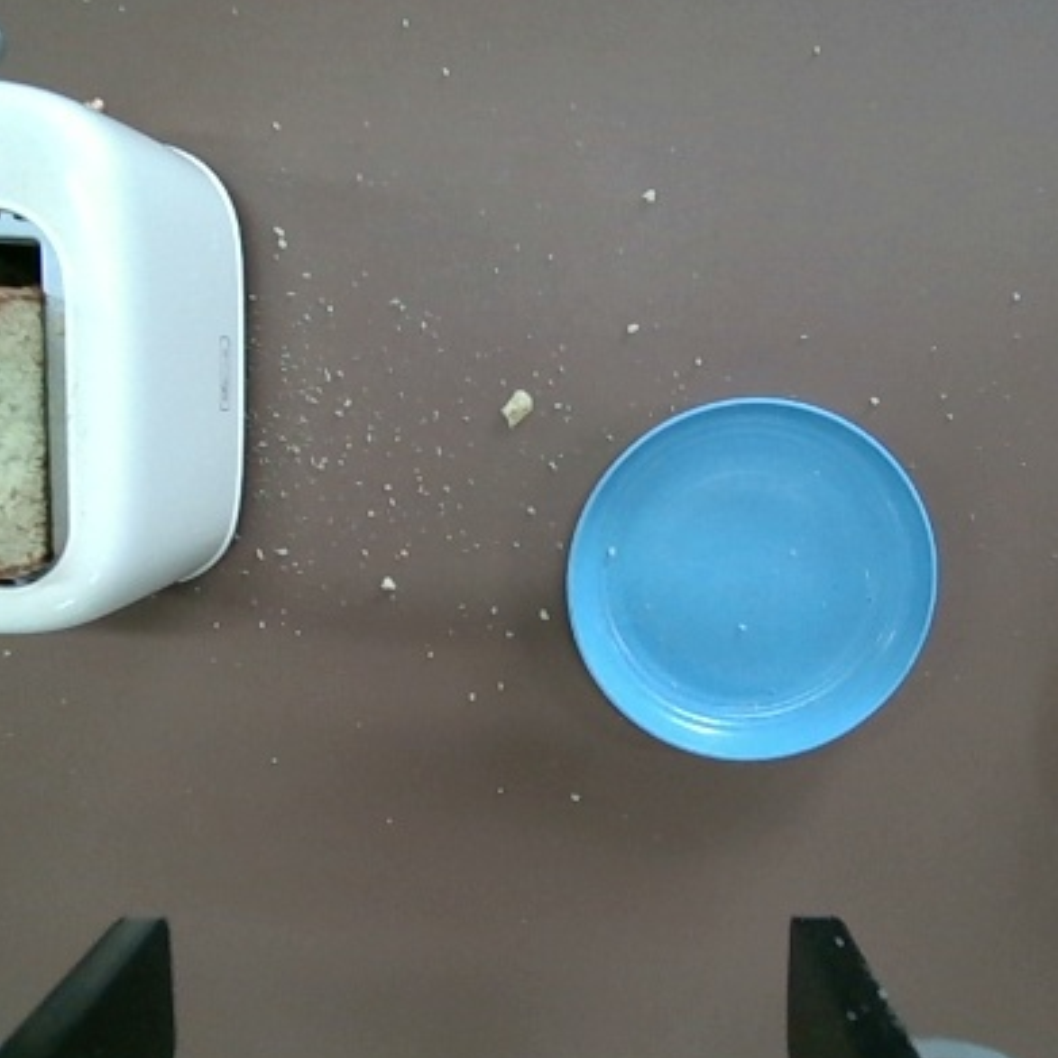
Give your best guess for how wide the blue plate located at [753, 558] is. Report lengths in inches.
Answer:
7.7 inches
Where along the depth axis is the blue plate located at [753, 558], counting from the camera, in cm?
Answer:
57.8 centimeters
